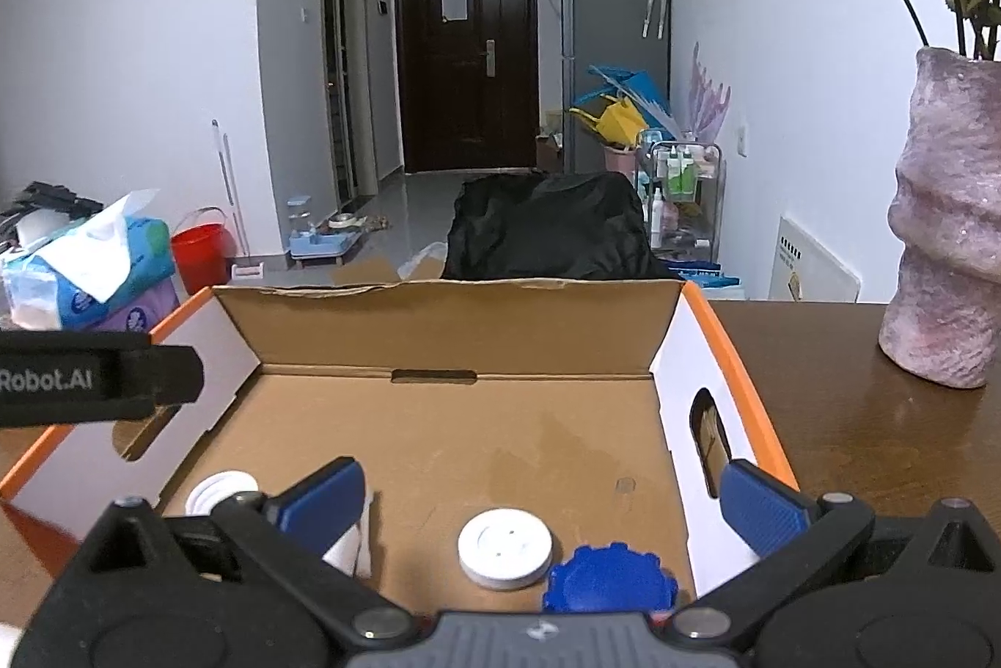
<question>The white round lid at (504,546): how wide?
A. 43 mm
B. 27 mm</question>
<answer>A</answer>
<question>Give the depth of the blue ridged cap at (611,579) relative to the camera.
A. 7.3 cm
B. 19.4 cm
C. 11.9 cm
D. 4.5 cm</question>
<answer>B</answer>
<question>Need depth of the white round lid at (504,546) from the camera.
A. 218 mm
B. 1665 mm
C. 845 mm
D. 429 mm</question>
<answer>A</answer>
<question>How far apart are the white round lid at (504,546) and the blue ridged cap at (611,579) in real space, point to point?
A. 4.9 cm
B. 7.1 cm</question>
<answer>A</answer>
